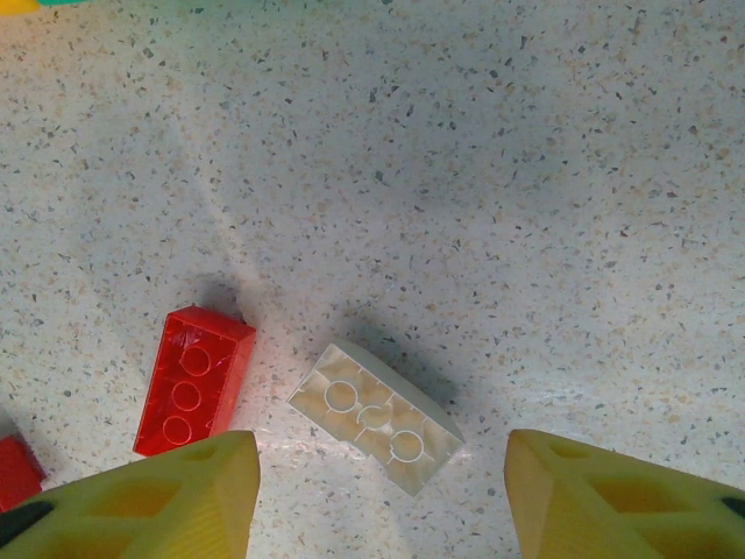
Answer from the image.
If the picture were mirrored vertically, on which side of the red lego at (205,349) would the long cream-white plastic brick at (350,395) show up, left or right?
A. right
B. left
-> A.
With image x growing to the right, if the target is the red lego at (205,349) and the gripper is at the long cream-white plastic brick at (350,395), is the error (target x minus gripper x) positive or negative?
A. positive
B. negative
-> B.
